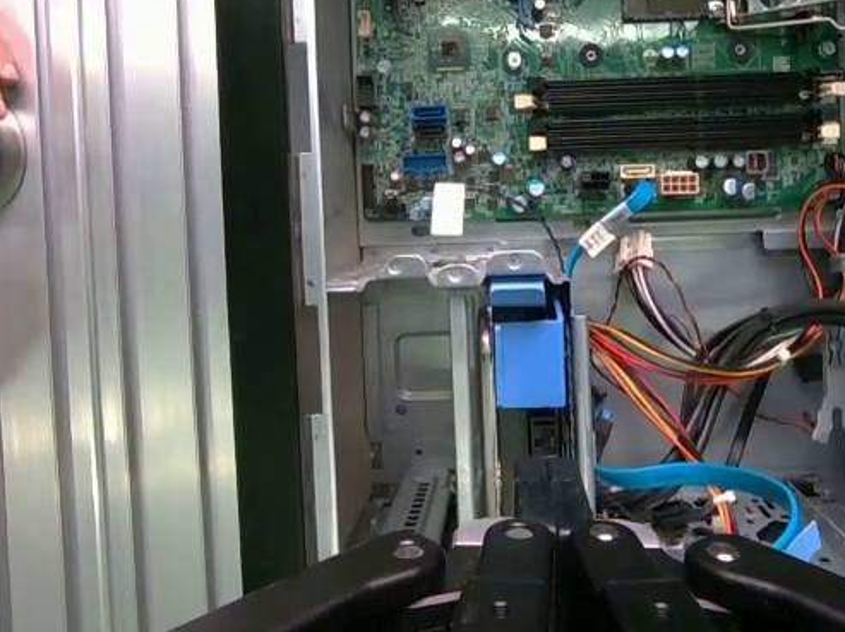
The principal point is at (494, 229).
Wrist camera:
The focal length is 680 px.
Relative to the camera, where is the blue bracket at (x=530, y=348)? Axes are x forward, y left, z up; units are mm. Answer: (206, -11, -36)
